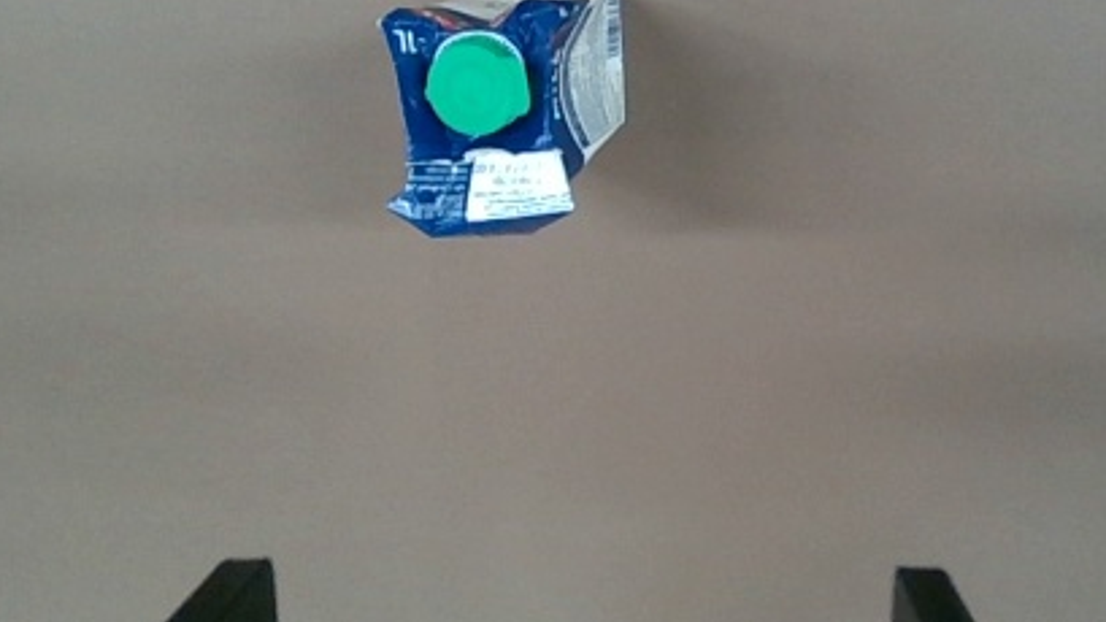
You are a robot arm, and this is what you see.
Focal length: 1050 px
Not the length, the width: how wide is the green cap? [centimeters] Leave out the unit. 3.4
